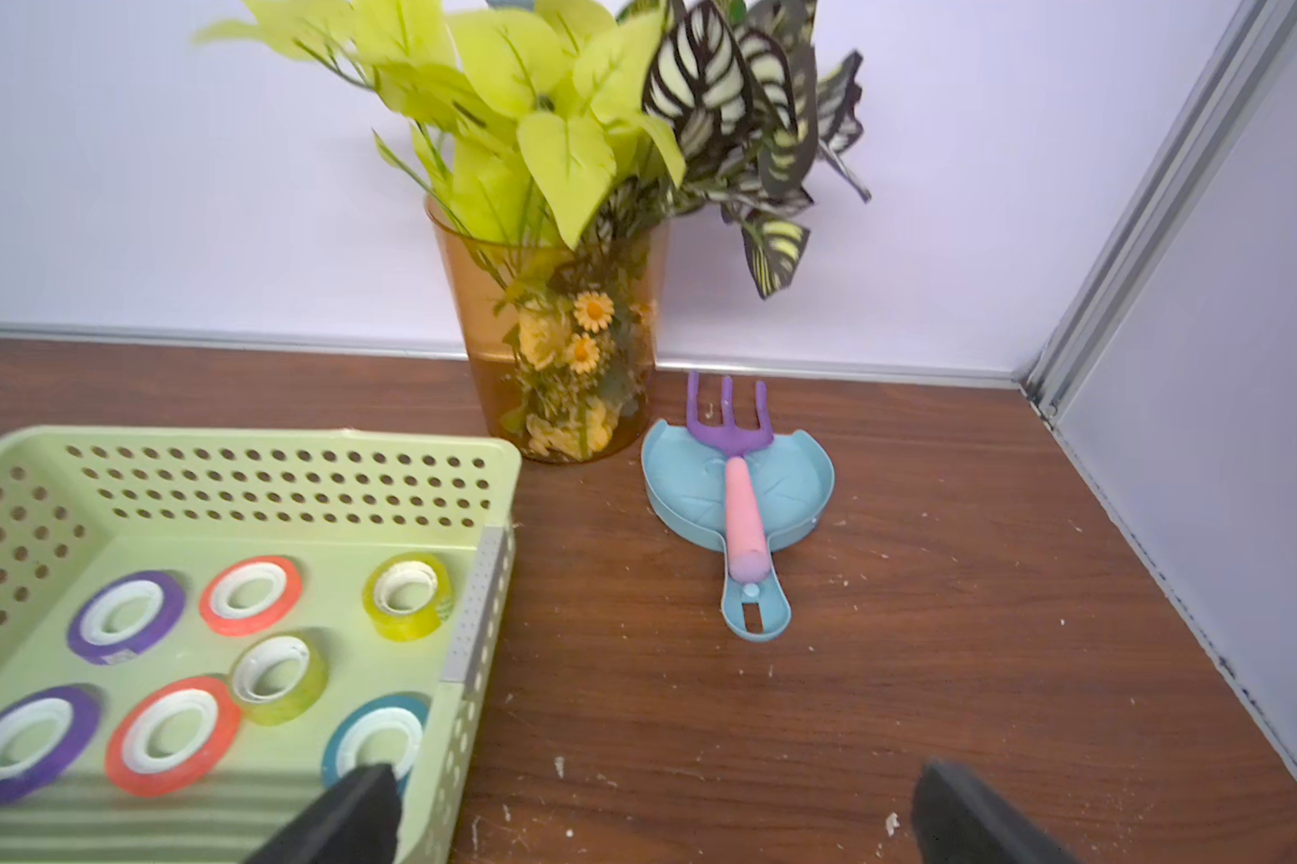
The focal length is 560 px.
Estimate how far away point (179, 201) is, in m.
0.48
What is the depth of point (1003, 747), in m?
0.31
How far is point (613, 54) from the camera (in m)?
0.26
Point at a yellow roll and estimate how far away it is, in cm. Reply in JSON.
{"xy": [412, 575], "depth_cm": 36.0}
